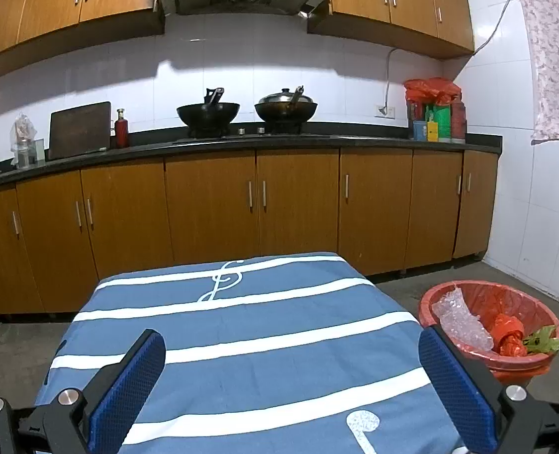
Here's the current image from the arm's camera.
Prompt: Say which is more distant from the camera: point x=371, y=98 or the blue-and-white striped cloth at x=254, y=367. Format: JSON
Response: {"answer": "point x=371, y=98"}

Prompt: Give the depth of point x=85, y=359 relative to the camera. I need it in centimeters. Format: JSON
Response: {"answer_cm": 33.6}

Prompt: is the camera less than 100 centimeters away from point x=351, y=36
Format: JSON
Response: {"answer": false}

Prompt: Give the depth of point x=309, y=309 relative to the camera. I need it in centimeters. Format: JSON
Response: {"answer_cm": 48.1}

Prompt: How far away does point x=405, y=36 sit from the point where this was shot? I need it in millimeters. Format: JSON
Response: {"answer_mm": 1549}

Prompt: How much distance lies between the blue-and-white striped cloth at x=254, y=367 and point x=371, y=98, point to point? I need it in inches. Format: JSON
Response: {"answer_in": 76.5}

